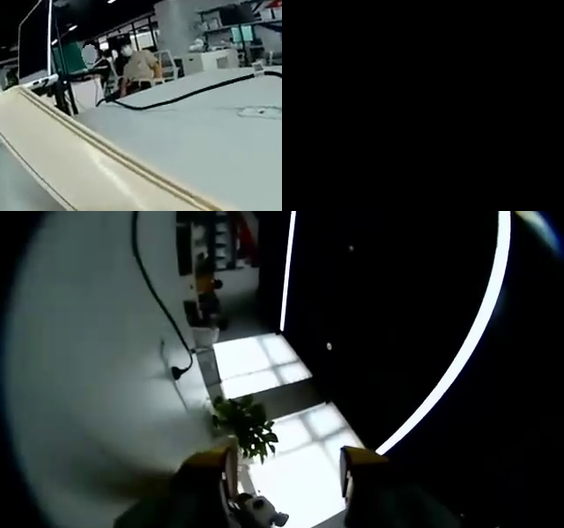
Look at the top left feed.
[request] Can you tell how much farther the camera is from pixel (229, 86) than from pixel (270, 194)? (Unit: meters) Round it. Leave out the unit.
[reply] 0.42
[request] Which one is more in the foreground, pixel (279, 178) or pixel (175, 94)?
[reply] pixel (279, 178)
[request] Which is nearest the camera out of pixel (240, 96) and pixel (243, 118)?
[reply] pixel (243, 118)
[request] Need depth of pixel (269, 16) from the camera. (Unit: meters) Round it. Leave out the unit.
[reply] 4.14
